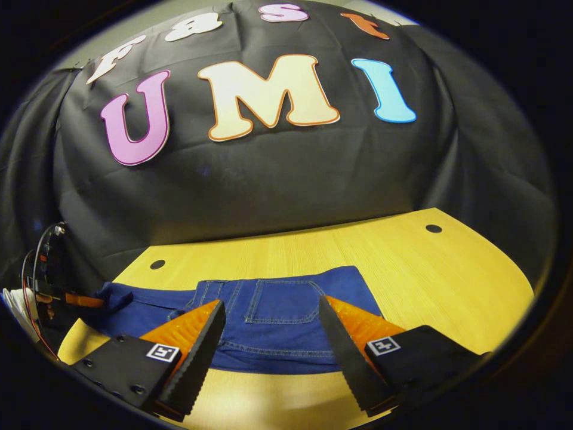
How far is the waist at column 208, row 291 from the spot at pixel column 127, row 243?
A: 97 centimetres B: 50 centimetres
B: 50 centimetres
From where this photo was taken, how far away is the waist at column 208, row 291?
A: 33 centimetres B: 117 centimetres C: 62 centimetres
A: 33 centimetres
The spot at pixel column 185, row 216 or the jeans at column 269, row 310, which one's closer?
A: the jeans at column 269, row 310 B: the spot at pixel column 185, row 216
A: the jeans at column 269, row 310
